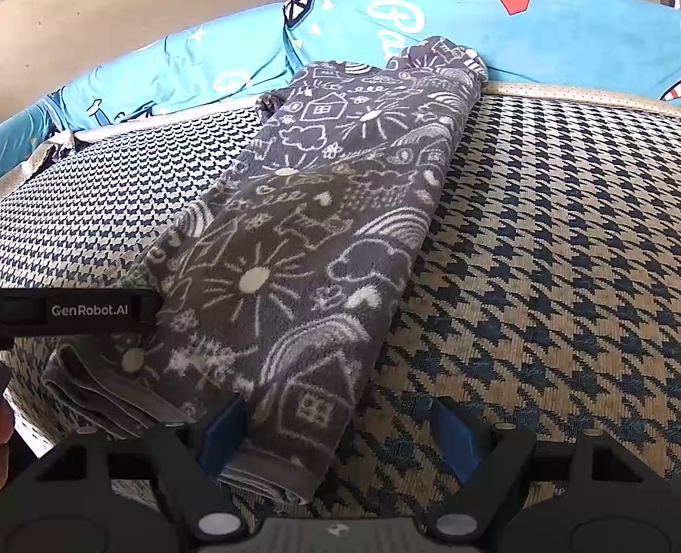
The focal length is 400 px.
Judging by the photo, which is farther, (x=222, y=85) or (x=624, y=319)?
(x=222, y=85)

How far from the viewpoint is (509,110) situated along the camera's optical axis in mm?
402

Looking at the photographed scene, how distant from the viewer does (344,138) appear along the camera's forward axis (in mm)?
302

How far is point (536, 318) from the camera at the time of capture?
17.9 centimetres

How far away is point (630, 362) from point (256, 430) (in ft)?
0.539

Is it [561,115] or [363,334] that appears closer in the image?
[363,334]

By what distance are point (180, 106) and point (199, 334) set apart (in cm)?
64.9

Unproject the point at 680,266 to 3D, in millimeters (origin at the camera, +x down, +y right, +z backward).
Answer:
(-12, 207, -181)

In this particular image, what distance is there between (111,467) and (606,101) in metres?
0.587

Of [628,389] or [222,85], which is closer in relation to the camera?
[628,389]

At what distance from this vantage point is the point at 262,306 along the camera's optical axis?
7.10 inches

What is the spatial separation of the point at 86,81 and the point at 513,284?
3.263ft

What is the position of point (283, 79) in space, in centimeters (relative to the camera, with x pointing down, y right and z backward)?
(-31.9, -9.0, -59.2)

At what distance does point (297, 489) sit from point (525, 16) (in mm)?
592

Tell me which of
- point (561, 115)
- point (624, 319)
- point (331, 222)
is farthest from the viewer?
point (561, 115)

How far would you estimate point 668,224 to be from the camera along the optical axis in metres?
0.215

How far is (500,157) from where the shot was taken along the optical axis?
325 millimetres

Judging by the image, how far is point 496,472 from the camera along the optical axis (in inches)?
2.64

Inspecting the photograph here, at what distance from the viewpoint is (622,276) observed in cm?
18.6

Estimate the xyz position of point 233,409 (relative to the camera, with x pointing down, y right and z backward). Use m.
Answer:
(0.042, -0.034, -0.120)

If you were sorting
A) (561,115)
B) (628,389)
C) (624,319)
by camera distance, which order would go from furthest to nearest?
(561,115) → (624,319) → (628,389)

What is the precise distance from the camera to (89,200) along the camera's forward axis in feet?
1.541

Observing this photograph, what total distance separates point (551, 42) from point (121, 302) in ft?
1.880
